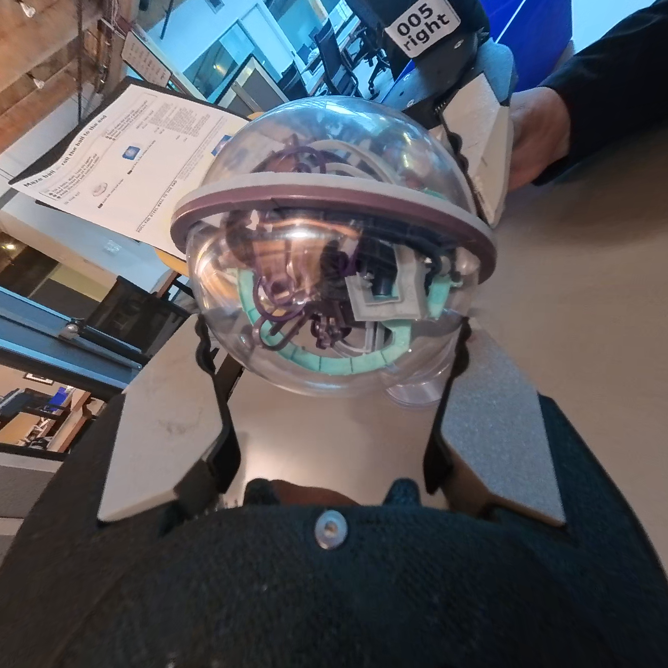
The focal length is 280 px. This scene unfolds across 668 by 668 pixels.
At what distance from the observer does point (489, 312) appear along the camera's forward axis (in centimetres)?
25.5

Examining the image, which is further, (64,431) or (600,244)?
(64,431)

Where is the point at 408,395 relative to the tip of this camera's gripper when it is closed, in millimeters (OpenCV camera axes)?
(71, 74, 114)

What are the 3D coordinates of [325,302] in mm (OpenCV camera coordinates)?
(-3, -11, 98)

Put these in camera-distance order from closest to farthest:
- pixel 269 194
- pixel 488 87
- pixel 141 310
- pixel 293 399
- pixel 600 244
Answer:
pixel 269 194, pixel 488 87, pixel 600 244, pixel 293 399, pixel 141 310

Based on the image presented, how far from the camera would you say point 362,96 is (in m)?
3.943

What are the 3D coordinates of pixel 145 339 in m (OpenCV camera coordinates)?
(-1.313, 0.038, 1.954)

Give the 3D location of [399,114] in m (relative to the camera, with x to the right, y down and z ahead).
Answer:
(0.026, -0.088, 0.112)

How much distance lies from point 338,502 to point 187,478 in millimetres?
220

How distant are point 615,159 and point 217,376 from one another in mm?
650

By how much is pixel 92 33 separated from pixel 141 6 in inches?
36.39

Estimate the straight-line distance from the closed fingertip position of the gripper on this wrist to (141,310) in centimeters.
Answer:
222.7

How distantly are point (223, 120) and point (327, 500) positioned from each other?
59.1 cm

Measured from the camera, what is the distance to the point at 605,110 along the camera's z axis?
0.210 metres

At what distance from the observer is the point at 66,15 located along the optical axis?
3.856 m

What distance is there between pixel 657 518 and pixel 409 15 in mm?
317

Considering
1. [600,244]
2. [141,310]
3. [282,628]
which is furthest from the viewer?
[141,310]

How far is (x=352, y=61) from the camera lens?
13.456 feet

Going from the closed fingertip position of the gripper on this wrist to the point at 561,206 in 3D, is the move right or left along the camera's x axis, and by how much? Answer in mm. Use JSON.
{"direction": "right", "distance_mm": 214}

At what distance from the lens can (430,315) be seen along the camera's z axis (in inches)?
4.00

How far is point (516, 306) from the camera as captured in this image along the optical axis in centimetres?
24.2

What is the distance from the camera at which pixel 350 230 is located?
0.085 metres

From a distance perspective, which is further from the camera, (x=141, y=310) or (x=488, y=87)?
(x=141, y=310)

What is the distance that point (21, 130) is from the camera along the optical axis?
4462 millimetres

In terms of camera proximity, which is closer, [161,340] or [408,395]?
[408,395]

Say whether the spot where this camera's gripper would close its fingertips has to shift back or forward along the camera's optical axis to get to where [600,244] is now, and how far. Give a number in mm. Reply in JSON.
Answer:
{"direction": "forward", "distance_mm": 71}

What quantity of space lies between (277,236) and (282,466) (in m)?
0.306
